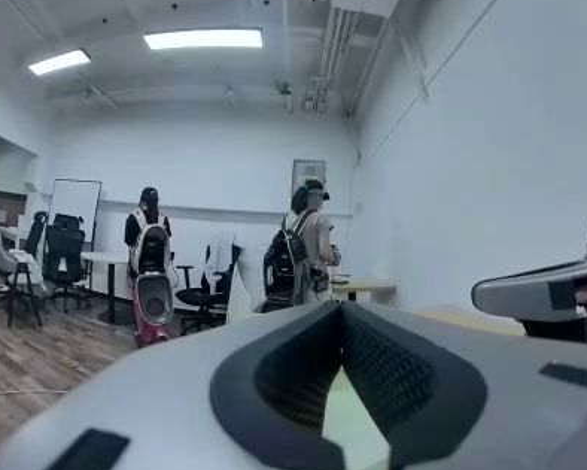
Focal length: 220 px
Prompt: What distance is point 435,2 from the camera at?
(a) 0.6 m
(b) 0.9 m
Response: (b)

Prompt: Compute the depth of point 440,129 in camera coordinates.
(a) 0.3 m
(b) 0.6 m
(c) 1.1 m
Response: (c)

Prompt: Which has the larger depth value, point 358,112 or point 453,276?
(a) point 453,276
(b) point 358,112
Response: (b)

